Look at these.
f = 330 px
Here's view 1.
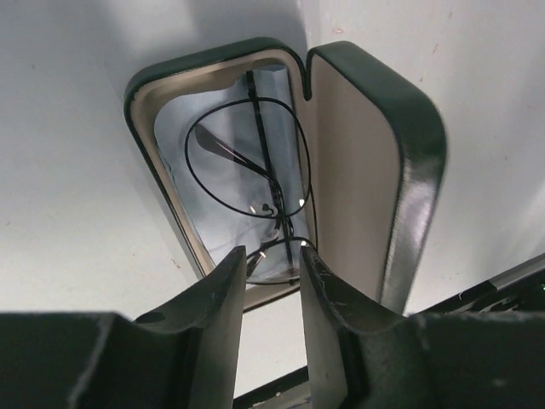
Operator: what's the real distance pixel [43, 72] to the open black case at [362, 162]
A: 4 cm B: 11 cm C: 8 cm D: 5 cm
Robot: B: 11 cm
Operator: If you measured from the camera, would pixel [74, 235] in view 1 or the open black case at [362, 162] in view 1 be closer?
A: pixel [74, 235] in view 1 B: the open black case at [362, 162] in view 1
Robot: B: the open black case at [362, 162] in view 1
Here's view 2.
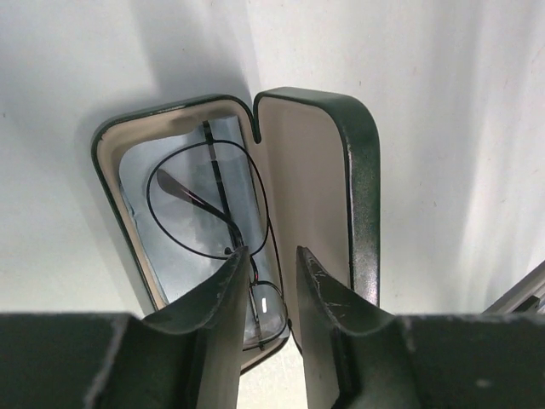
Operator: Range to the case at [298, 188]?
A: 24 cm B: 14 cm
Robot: B: 14 cm
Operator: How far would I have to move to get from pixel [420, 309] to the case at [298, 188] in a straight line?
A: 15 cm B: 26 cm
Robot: B: 26 cm
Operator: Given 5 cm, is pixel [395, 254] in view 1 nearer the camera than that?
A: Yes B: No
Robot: B: No
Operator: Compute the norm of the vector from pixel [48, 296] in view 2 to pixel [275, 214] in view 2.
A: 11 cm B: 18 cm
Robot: A: 11 cm
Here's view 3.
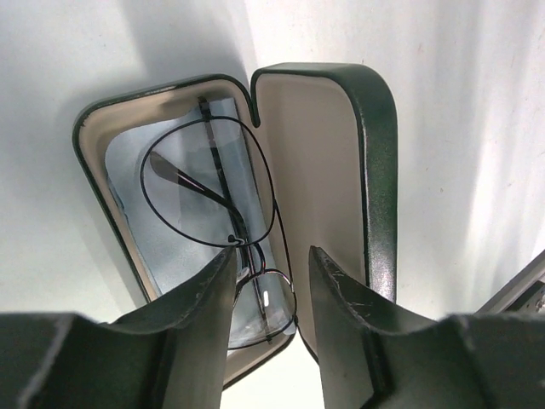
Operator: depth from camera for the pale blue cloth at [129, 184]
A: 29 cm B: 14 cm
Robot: B: 14 cm
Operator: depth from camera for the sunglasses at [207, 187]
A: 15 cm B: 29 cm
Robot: A: 15 cm
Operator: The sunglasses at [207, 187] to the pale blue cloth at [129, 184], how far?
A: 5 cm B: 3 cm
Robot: B: 3 cm
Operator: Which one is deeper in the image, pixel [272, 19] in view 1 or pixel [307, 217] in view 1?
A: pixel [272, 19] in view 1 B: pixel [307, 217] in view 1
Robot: B: pixel [307, 217] in view 1
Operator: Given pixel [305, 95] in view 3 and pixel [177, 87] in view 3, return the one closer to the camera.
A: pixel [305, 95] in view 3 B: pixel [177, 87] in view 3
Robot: A: pixel [305, 95] in view 3
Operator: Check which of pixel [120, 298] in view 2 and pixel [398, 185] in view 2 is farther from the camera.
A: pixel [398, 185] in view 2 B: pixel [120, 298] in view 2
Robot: A: pixel [398, 185] in view 2
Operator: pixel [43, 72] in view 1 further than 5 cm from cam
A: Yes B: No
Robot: A: Yes
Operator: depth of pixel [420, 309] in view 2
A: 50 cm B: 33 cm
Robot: B: 33 cm
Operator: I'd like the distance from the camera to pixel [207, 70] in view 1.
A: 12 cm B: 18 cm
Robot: A: 12 cm
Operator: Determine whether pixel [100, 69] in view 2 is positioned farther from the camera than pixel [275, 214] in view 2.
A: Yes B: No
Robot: B: No
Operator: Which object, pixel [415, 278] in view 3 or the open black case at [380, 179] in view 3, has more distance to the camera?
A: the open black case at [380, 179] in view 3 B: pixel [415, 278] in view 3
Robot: B: pixel [415, 278] in view 3
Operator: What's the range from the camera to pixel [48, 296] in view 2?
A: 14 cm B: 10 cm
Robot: A: 14 cm
